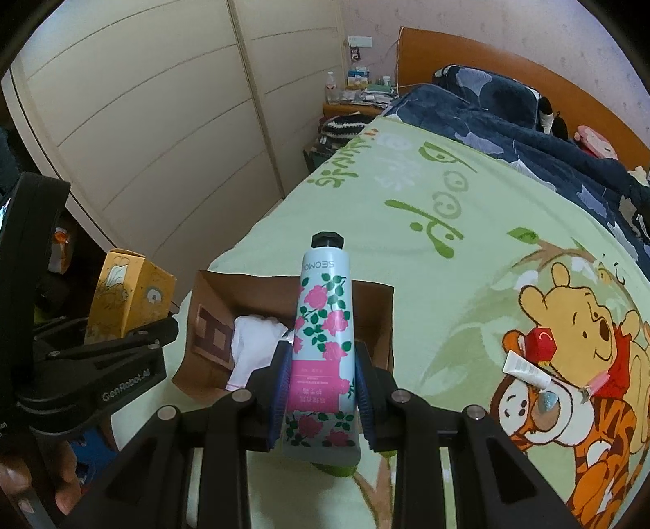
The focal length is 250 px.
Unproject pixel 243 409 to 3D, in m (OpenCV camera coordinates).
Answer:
(-0.027, 0.047, 0.070)

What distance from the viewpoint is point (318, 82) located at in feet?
4.025

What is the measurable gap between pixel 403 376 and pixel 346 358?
293 millimetres

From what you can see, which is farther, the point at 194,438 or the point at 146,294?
the point at 146,294

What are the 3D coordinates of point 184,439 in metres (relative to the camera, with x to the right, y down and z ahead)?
(-0.047, 0.058, 0.059)

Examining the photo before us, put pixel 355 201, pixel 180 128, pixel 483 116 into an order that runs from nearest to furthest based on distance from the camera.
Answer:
pixel 355 201 → pixel 180 128 → pixel 483 116

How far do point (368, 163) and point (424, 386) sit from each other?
562mm

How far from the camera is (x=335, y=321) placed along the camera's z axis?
107mm

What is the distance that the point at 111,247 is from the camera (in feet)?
2.009

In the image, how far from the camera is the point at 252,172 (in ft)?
3.846

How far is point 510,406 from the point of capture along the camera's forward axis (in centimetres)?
27.9

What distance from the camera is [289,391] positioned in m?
0.096

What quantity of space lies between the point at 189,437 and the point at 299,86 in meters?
1.487

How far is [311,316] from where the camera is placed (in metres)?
0.109

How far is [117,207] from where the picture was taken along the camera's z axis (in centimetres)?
64.0

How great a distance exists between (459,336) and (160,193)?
1023mm

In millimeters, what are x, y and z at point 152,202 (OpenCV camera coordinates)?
(-644, -244, 768)

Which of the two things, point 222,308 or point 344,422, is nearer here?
point 344,422

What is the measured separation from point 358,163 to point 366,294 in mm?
501

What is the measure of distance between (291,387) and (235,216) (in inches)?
47.73

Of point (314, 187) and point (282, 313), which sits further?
point (314, 187)

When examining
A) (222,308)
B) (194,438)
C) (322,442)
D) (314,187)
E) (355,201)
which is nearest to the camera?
(194,438)

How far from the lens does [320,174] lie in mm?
640
